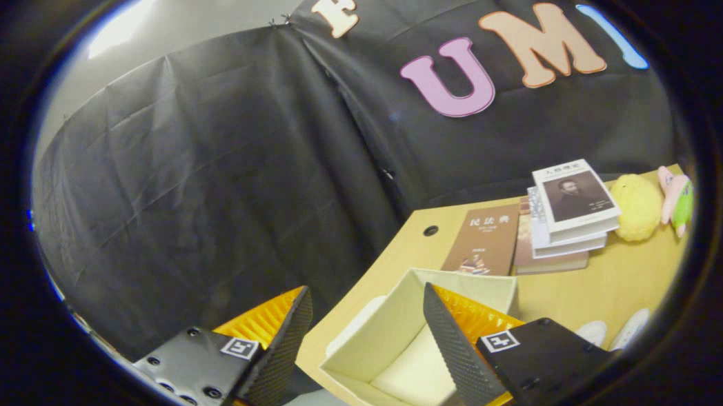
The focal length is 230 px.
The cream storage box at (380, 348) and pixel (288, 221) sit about fifty-nine centimetres from each other.
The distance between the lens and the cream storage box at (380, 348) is thirty-two centimetres.
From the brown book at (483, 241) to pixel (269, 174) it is seventy-three centimetres.
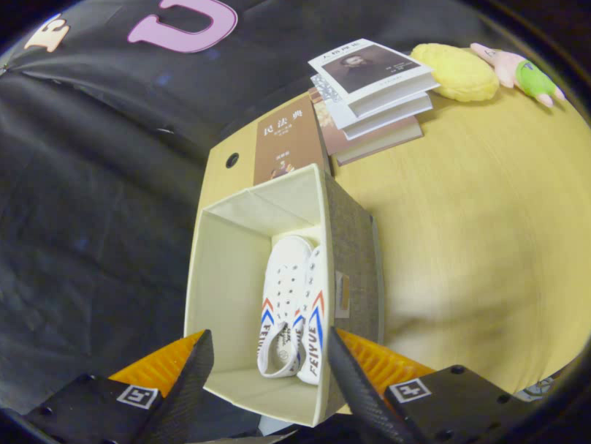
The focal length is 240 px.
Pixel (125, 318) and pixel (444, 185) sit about one hundred two centimetres from each other.
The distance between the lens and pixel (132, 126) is eighty centimetres.
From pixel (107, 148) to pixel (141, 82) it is thirty-five centimetres.
